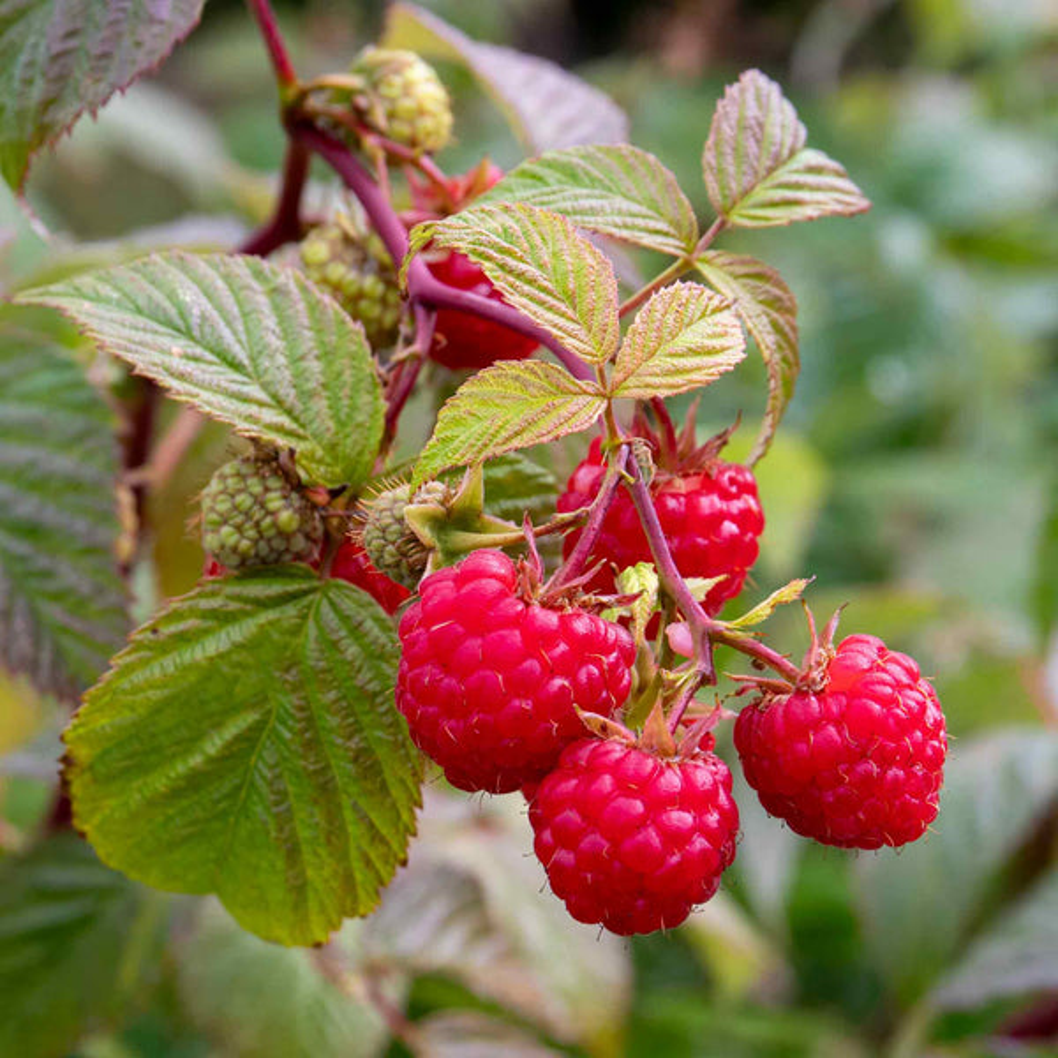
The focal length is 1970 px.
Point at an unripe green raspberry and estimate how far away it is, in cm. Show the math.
Pixel: (355, 277)
Opposite edges: (321, 224), (395, 339)
Apparent size = sqrt((395 - 321)**2 + (339 - 224)**2) = 137 px
Physical size ~ 1.4 cm
Distance from the camera = focal length * physical size / apparent size = 1970 * 1.4 / 137 = 20.1 cm
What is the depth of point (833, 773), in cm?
17.0
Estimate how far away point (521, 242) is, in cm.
17.1
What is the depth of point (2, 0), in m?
0.194
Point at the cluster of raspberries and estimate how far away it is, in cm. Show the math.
Pixel: (640, 794)
Opposite edges: (397, 693), (931, 810)
Apparent size = sqrt((931 - 397)**2 + (810 - 693)**2) = 547 px
Physical size ~ 4.7 cm
Distance from the camera = focal length * physical size / apparent size = 1970 * 4.7 / 547 = 16.9 cm
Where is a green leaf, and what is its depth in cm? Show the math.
Pixel: (253, 753)
Opposite edges: (235, 577), (277, 940)
Apparent size = sqrt((277 - 235)**2 + (940 - 577)**2) = 365 px
Physical size ~ 3.4 cm
Distance from the camera = focal length * physical size / apparent size = 1970 * 3.4 / 365 = 18.4 cm
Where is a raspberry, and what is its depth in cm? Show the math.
Pixel: (501, 674)
Opposite edges: (401, 635), (609, 715)
Apparent size = sqrt((609 - 401)**2 + (715 - 635)**2) = 223 px
Physical size ~ 1.9 cm
Distance from the camera = focal length * physical size / apparent size = 1970 * 1.9 / 223 = 16.8 cm
